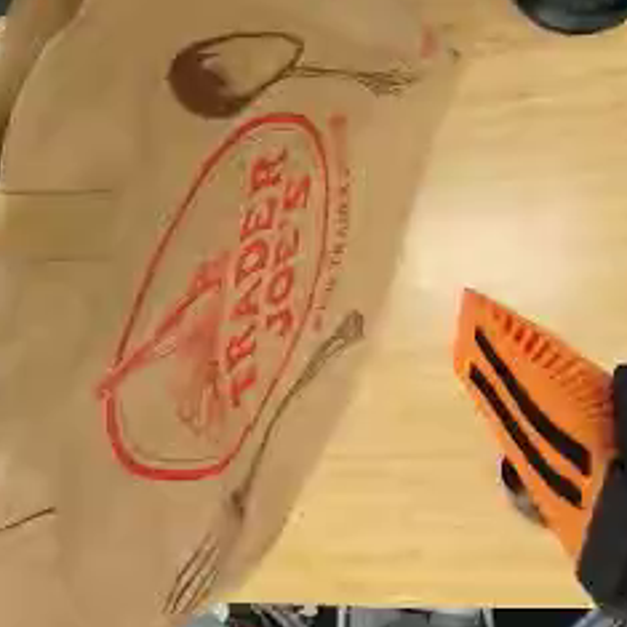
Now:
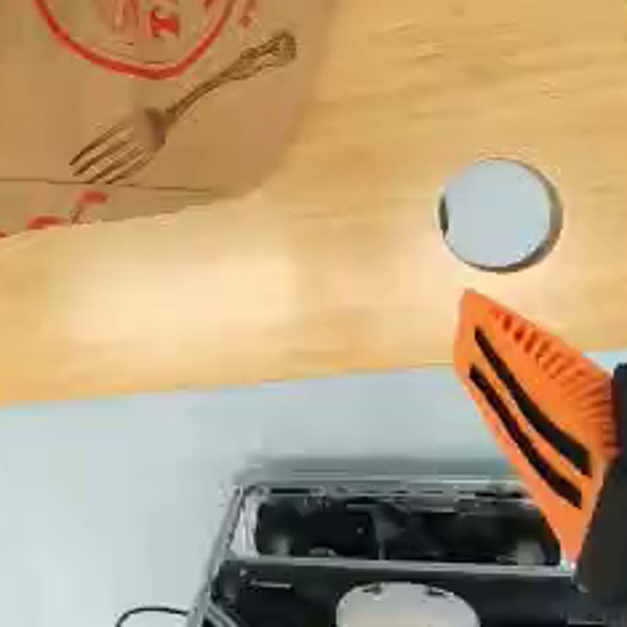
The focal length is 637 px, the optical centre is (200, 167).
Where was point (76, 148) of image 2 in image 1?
[170, 583]
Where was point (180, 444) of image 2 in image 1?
hidden
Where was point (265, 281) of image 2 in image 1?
[321, 514]
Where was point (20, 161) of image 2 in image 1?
out of view
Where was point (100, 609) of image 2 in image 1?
out of view
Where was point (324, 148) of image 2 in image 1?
[384, 394]
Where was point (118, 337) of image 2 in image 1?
hidden
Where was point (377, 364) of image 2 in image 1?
[431, 600]
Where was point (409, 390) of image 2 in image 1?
hidden
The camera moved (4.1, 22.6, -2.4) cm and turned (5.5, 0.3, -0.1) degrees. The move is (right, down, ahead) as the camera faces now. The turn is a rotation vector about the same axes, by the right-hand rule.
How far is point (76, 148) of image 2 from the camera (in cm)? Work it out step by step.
Same point in image 1: (170, 583)
Lens distortion: small
Corrected for the turn = (170, 583) rotated by (-5.5, -0.3, 0.1) degrees = (164, 676)
Shift in y = 676 − 148 = 528 px
Pixels from centre = 676 − 167 = 509 px
Depth = (focal length × move down − pixels from centre × move ahead) / shift = (637 × 22.6 − 509 × (-2.4)) / 528 = (14396.2 − (-1221.6)) / 528 = 15617.8 / 528 = 29.6 cm
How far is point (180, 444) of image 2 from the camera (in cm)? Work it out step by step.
Same point in image 1: hidden, so can't triangulate
Estimated depth ≈ 119.6 cm
